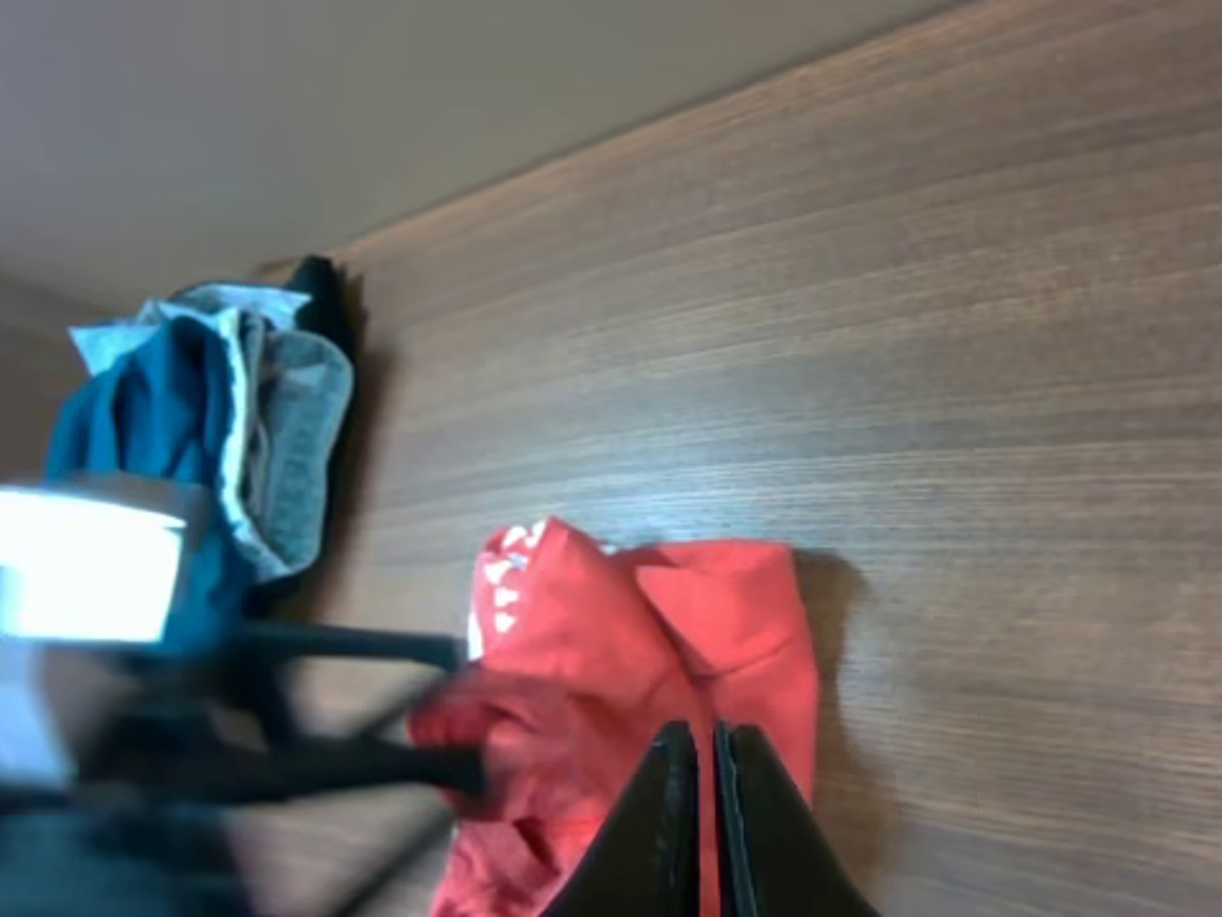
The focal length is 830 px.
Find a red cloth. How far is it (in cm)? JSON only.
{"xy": [642, 638], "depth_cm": 34.9}
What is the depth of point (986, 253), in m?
0.370
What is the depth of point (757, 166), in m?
0.461
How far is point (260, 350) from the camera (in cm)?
56.8
